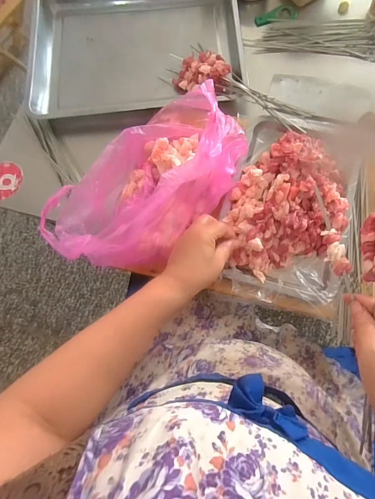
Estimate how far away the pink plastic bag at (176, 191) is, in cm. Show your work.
Edges: (43, 238), (213, 82)
Actual span ≈ 35.7 cm
Apparent span = √((213 - 43)² + (238 - 82)²) = 231 px
Focal length ≈ 320 px
Depth = focal length · actual span / apparent span = 320 · 35.7 / 231 = 49.5 cm
